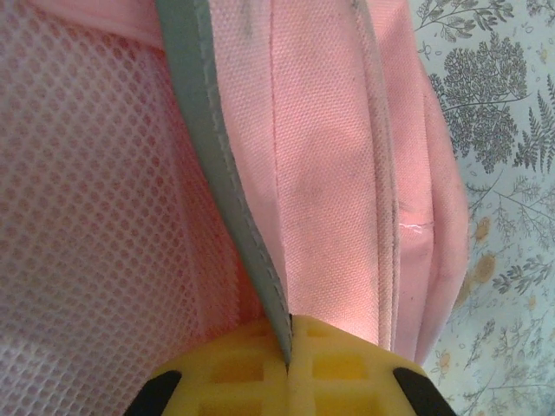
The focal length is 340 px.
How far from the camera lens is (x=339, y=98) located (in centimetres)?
9.8

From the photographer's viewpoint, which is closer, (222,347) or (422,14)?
(222,347)

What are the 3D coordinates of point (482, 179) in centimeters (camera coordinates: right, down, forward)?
(16.8, -2.4, 27.8)

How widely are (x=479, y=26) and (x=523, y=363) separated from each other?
0.344m

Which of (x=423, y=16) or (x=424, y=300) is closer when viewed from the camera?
(x=424, y=300)

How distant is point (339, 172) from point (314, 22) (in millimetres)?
42

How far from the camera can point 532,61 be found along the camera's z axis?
0.287 meters

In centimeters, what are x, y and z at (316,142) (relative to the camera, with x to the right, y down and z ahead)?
(1.1, -1.9, 9.9)

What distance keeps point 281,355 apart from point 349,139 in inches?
2.49

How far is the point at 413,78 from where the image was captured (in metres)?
0.124

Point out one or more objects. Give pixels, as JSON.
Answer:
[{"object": "pink mesh panel", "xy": [95, 217]}]

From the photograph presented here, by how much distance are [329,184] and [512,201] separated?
28.1 centimetres

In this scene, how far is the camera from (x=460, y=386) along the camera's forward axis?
310 mm

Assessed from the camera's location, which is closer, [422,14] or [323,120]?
[323,120]

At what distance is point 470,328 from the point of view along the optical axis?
303 mm

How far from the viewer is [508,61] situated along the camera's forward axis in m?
0.271

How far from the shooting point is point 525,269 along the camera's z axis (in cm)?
33.4

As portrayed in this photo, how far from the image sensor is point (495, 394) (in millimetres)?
344
